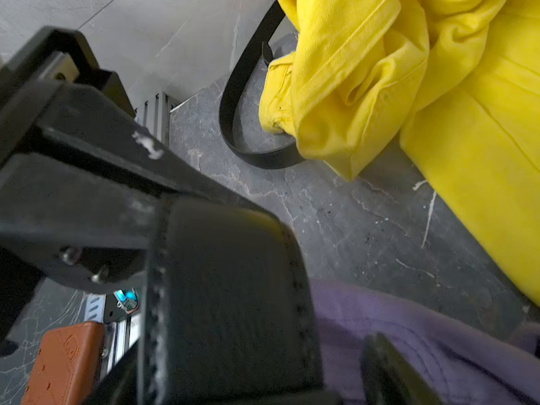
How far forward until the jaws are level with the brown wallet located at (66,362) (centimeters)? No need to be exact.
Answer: 17 cm
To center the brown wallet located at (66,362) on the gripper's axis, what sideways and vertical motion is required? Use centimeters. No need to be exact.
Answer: 24 cm to the left; 27 cm down
